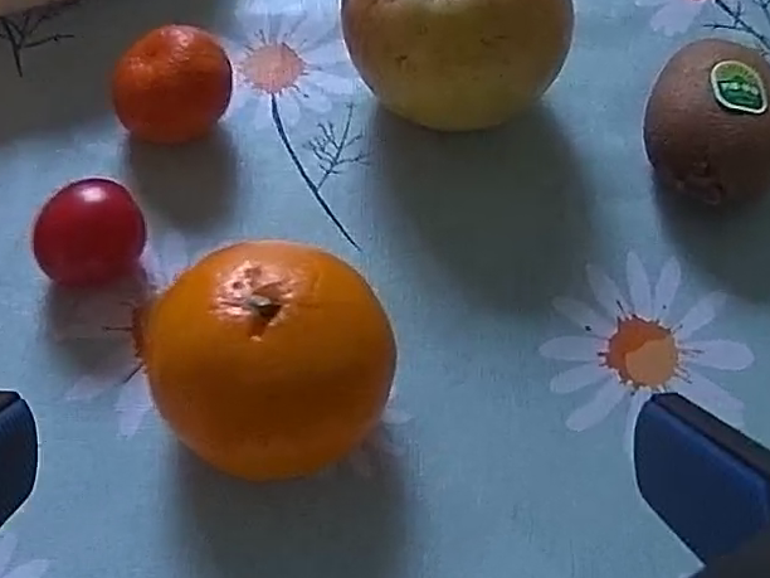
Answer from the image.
[request] Does a 1 in opening suffice to grasp the small orange seen at (269,339) across its width?
[A] Yes
[B] No
[reply] [B]
[request] Which one's further back, the kiwi or the small orange seen at (269,339)?
[A] the small orange
[B] the kiwi
[reply] [B]
